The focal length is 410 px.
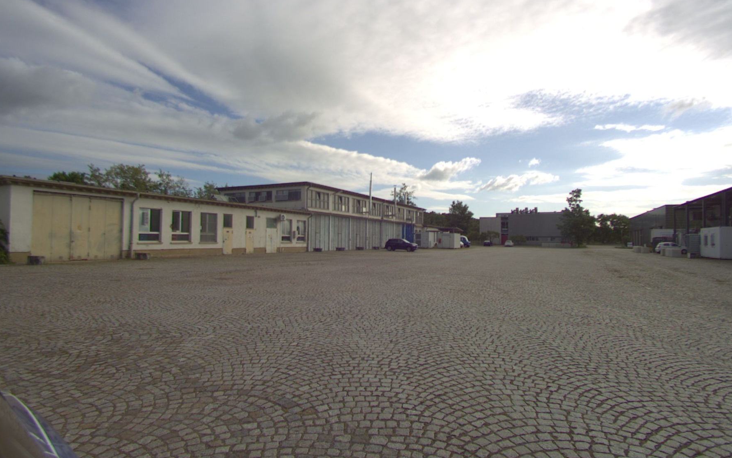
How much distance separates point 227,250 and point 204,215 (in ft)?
11.5

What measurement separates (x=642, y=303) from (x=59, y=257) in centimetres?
2661

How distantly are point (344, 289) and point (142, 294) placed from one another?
506cm

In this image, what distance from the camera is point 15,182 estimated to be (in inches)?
799

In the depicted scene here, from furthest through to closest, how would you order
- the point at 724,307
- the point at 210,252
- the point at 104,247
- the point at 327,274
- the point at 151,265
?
the point at 210,252 → the point at 104,247 → the point at 151,265 → the point at 327,274 → the point at 724,307

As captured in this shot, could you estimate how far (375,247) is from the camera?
60.6 meters

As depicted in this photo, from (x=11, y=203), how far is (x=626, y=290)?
27249 mm

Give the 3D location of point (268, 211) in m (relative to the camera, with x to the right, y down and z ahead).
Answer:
(-9.02, -1.60, 37.93)

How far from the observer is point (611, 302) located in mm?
9973

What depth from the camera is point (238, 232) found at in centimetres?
3460

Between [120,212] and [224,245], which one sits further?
[224,245]

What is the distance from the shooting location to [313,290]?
10.8m

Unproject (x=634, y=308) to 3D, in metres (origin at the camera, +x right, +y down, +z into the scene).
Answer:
(5.98, 1.73, 9.20)

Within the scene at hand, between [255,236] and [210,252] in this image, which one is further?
[255,236]

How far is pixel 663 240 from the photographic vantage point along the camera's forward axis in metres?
62.9

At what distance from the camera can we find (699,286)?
15146 millimetres

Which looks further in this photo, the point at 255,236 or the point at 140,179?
the point at 140,179

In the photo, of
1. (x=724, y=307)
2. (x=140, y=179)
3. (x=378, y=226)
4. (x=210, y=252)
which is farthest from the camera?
(x=140, y=179)

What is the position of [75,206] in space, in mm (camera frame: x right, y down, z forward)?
(-16447, -1220, 23228)

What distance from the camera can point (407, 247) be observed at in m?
52.7

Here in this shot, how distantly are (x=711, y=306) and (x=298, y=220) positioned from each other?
35674 mm

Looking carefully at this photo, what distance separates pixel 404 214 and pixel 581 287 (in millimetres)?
57356

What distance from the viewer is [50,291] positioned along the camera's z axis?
10750 mm
